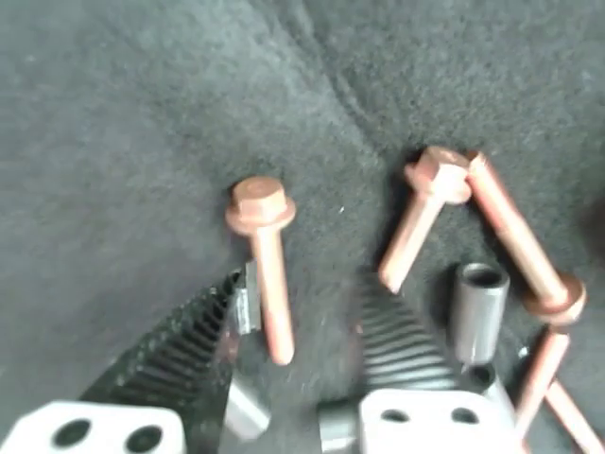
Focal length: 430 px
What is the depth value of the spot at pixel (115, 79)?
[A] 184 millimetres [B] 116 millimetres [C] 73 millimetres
B
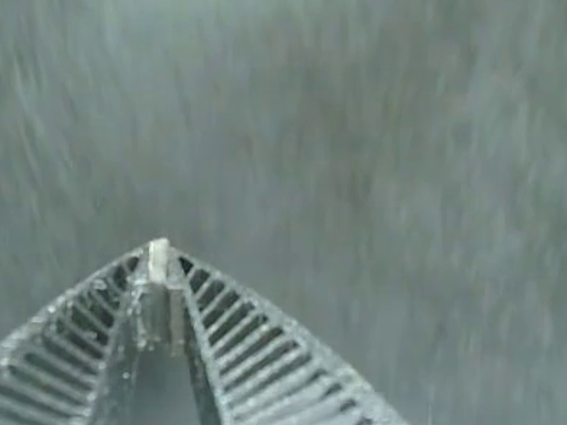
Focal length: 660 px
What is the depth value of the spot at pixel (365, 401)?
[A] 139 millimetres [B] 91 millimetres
B
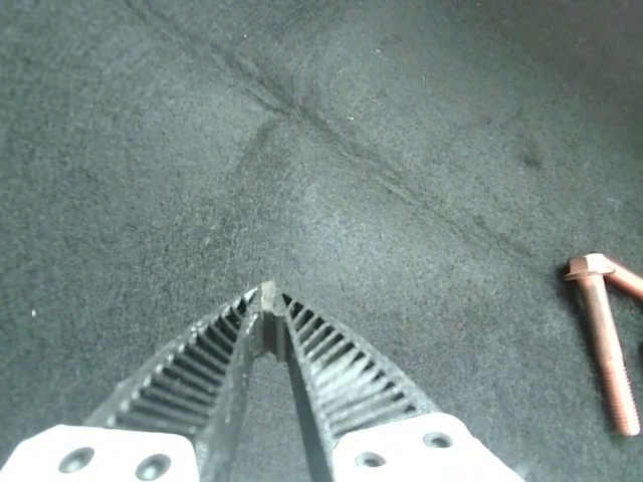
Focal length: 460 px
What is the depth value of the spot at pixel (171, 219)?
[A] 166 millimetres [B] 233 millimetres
A
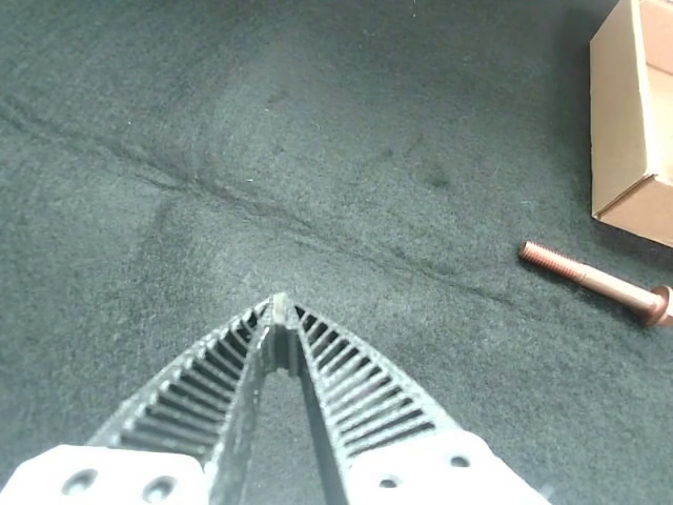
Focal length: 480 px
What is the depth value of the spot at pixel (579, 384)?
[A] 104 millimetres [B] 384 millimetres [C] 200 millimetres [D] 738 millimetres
C
